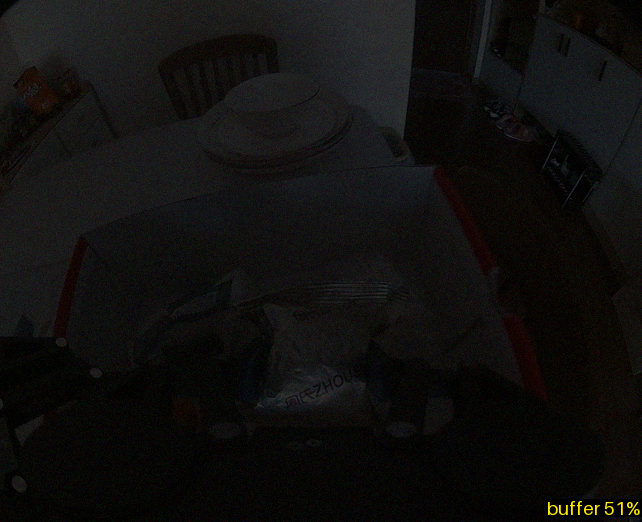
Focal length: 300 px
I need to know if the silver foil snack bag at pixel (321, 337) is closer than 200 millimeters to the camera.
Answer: yes
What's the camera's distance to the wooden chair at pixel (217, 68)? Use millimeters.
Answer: 866 millimeters
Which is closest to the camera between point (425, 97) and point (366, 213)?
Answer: point (366, 213)
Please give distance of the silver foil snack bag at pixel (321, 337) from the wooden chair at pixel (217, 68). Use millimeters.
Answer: 1134 millimeters
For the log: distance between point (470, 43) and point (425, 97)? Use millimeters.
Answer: 970 millimeters
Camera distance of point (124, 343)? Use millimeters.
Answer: 223 millimeters
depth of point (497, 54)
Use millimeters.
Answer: 1651 millimeters
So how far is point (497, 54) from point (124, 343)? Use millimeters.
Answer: 2950 millimeters
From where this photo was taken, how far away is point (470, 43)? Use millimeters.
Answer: 1879 millimeters
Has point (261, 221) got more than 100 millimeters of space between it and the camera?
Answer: yes
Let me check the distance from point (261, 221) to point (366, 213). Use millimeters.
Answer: 79 millimeters
